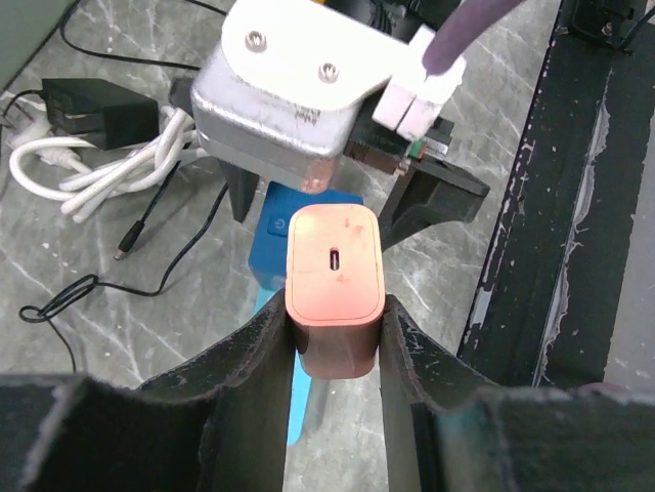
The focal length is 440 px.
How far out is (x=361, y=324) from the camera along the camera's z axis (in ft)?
0.38

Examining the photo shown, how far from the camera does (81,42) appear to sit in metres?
0.39

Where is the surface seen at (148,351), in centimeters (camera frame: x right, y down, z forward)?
(-13.0, 7.7, 33.1)

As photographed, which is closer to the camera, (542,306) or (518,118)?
(542,306)

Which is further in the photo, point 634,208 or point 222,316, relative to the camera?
point 634,208

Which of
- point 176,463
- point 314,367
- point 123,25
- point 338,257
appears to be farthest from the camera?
point 123,25

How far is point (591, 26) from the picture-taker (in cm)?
41.5

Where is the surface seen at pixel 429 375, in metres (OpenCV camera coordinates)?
(0.019, 0.024, 0.079)

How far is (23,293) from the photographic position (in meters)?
0.34

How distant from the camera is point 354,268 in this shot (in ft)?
0.41

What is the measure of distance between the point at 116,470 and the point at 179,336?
32.1 cm

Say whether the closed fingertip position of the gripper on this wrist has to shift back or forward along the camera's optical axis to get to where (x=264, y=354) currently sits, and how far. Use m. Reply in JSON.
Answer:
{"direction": "back", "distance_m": 0.060}

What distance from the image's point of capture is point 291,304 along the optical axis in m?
0.12

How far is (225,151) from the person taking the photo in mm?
135

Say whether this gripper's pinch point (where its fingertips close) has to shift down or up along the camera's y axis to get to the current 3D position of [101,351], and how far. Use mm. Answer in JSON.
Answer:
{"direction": "down", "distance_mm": 57}

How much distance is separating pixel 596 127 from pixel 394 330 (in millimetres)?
393

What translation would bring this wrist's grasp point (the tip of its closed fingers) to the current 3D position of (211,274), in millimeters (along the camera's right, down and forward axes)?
(-93, 3, 197)

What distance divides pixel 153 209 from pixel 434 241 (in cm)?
22.7

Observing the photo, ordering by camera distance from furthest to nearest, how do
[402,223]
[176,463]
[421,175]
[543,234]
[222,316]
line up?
[543,234] > [222,316] > [402,223] > [421,175] > [176,463]

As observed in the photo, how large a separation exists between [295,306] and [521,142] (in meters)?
0.35

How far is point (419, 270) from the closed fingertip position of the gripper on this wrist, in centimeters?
21.9

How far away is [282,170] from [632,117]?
416 mm

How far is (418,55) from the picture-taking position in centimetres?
12.1

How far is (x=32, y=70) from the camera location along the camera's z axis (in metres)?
0.38

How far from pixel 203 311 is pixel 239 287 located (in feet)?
0.10

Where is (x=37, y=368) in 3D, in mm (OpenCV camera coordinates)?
(-204, 87, 324)

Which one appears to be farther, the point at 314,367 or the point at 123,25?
the point at 123,25
